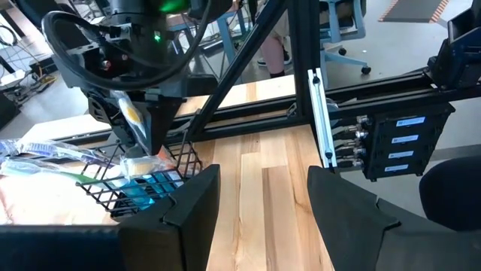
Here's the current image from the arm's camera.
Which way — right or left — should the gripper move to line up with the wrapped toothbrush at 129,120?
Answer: left
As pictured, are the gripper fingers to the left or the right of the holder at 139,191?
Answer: right
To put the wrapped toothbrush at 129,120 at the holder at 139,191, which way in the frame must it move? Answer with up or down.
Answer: down
